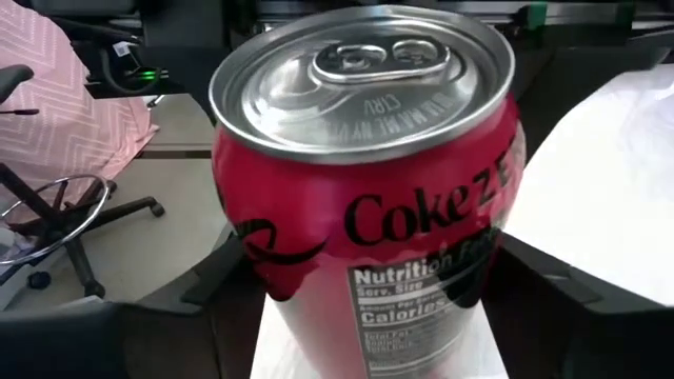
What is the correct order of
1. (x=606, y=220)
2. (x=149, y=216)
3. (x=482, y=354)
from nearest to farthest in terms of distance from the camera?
(x=482, y=354), (x=606, y=220), (x=149, y=216)

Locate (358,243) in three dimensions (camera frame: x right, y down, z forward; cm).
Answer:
(0.4, 1.0, 6.4)

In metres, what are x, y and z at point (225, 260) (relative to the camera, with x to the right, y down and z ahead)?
(-0.026, 0.017, 0.081)

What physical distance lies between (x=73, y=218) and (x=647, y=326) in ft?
5.598

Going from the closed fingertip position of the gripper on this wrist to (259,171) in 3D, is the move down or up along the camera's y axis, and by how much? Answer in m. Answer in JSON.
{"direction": "up", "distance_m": 0.022}

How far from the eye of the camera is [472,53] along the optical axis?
7.2 centimetres

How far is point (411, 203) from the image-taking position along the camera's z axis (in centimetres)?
6.1

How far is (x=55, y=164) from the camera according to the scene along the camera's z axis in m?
1.539

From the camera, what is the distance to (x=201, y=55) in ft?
0.315

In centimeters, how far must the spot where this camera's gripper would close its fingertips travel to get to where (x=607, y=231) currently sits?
13.7

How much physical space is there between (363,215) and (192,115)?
7.643 ft

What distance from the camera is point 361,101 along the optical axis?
0.215 feet

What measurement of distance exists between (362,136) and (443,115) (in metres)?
0.015

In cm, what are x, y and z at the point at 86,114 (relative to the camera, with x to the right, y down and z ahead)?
(-123.9, -37.0, 167.8)

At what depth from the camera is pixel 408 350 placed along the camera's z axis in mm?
87

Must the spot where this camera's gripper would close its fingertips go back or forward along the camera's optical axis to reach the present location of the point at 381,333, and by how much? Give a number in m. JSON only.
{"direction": "back", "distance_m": 0.028}

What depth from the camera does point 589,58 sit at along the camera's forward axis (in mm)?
91

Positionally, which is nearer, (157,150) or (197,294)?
(197,294)

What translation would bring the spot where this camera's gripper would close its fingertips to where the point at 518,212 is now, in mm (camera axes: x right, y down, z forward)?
(90, -6, 79)

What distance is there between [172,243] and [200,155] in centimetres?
60.1

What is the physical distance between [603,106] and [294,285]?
0.892 feet

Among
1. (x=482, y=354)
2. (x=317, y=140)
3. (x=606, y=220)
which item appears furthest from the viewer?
(x=606, y=220)

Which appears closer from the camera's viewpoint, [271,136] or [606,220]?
[271,136]

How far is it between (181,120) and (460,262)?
232.9 centimetres

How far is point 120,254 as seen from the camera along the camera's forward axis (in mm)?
1363

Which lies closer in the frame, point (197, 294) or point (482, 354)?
point (197, 294)

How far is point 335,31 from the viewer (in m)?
0.083
